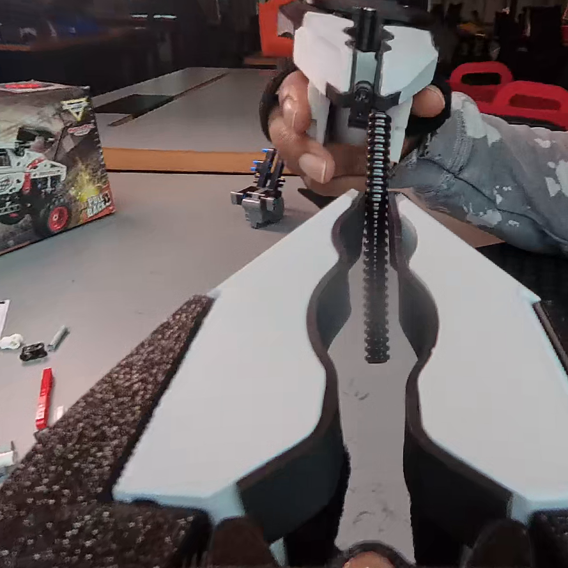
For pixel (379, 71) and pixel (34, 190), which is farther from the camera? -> pixel (34, 190)
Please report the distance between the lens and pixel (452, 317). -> 8.8 cm
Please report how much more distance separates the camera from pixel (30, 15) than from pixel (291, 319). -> 303.1 cm
